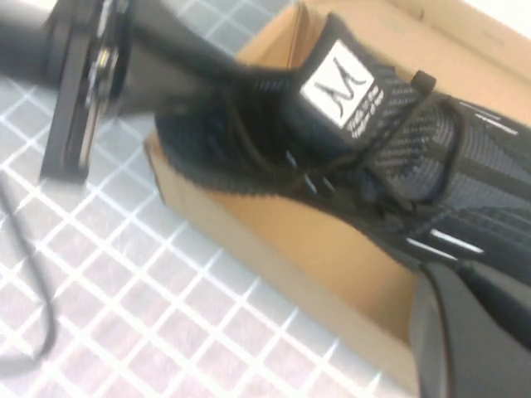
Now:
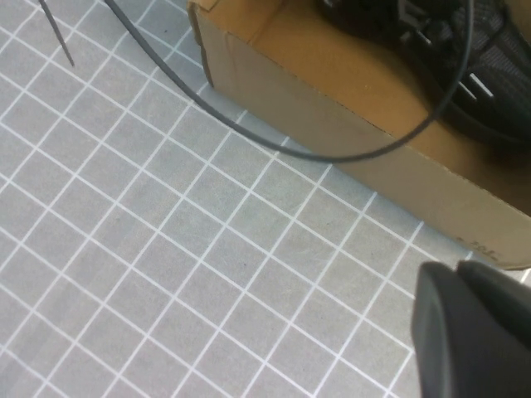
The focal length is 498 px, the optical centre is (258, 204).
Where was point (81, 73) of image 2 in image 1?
[66, 206]
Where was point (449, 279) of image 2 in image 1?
on the gripper
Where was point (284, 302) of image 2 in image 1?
out of view
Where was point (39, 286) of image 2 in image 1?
out of view
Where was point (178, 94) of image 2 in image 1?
[155, 233]
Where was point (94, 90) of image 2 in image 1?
[76, 224]
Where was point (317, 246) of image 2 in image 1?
[274, 396]
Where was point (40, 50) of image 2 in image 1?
[29, 180]
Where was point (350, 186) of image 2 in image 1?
[310, 336]
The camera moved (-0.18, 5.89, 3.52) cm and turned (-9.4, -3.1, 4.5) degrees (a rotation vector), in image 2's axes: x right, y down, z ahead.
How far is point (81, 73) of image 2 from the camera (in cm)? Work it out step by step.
In image 1: (66, 206)
Lens distortion: small
With the camera's turn undone = (66, 206) rotated by (9.4, 3.1, -4.5) degrees = (92, 138)
Shift in y = 138 − 73 = 65 px
Pixels from centre = 138 − 204 = -66 px
Depth = (focal length × move down − pixels from centre × move ahead) / shift = (498 × 5.89 − (-66) × 3.52) / 65 = (2933.22 − (-232.32)) / 65 = 3165.54 / 65 = 48.7 cm
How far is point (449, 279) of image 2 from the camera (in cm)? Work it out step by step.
In image 1: it moves with the camera, so can't triangulate
Depth by eye ≈ 10.4 cm
